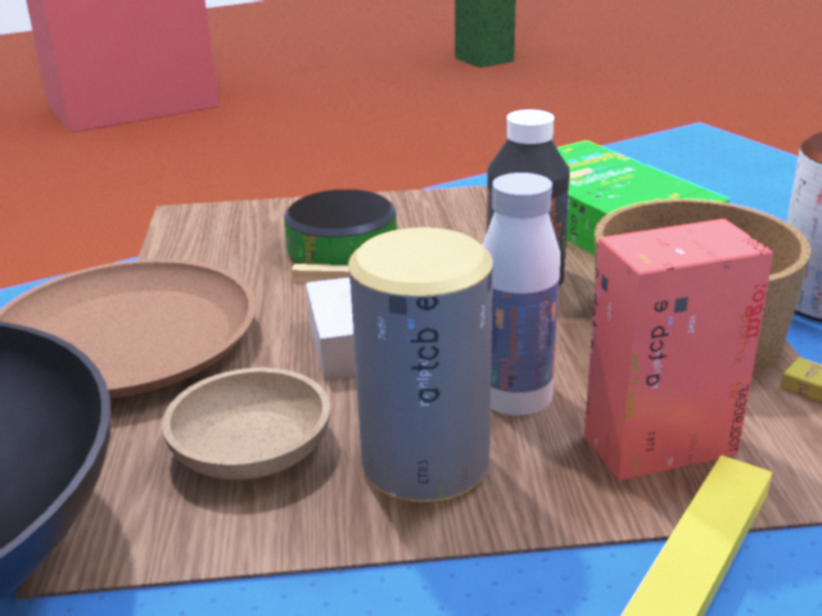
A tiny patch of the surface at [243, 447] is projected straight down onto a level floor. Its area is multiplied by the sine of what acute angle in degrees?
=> 90
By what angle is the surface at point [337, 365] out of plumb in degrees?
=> 0
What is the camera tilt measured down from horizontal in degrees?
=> 29
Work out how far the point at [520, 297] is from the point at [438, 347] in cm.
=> 8.9
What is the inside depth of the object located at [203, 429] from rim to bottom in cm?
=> 1.9
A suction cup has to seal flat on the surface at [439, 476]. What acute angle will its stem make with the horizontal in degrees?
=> 0
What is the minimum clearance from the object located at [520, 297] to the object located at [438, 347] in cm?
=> 2.9
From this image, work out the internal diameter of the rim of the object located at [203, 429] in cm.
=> 8.0
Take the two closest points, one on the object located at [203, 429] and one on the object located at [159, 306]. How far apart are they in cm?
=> 1.9
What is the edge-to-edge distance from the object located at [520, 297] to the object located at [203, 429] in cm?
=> 8.8
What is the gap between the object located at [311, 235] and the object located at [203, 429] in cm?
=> 16.1
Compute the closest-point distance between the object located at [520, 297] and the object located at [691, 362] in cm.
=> 3.2
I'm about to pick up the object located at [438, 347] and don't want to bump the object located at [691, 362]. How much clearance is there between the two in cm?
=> 5.6
